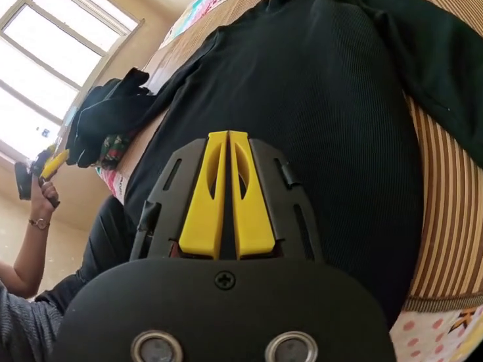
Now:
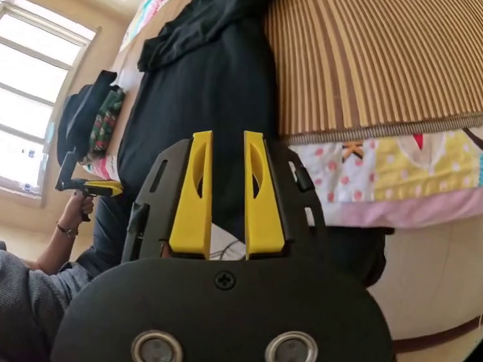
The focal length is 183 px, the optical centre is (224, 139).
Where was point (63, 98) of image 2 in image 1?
[90, 85]
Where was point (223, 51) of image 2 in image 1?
[321, 92]
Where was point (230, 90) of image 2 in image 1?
[335, 175]
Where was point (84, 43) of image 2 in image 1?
[124, 33]
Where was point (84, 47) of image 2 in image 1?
[123, 36]
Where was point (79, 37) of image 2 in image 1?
[120, 25]
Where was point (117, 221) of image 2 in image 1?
[114, 254]
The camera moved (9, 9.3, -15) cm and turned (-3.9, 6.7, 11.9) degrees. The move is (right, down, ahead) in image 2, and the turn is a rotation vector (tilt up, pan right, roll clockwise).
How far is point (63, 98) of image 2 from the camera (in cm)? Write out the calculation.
Same point in image 1: (90, 85)
Lens distortion: too large to triangulate
Depth by eye: about 166.2 cm
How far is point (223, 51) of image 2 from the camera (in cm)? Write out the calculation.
Same point in image 1: (321, 92)
Lens distortion: too large to triangulate
Depth by eye: about 38.1 cm
